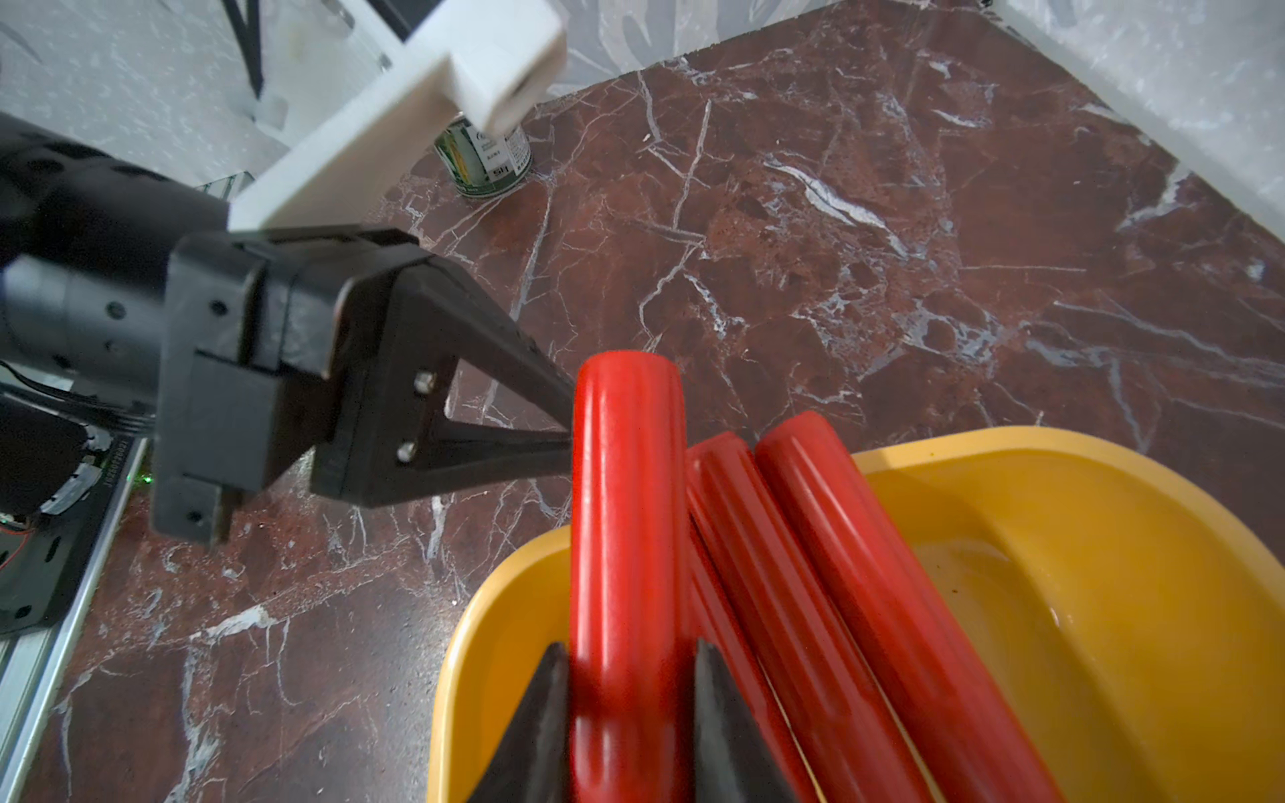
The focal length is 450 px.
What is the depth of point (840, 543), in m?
0.124
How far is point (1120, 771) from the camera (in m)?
0.155
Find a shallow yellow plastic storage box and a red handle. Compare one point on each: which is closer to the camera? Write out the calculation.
Shallow yellow plastic storage box: pixel (1113, 592), depth ≈ 15.6 cm
Red handle: pixel (979, 754), depth ≈ 10.3 cm
Comparison: 10.3 < 15.6
Closer to the camera: red handle
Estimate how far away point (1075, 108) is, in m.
0.300
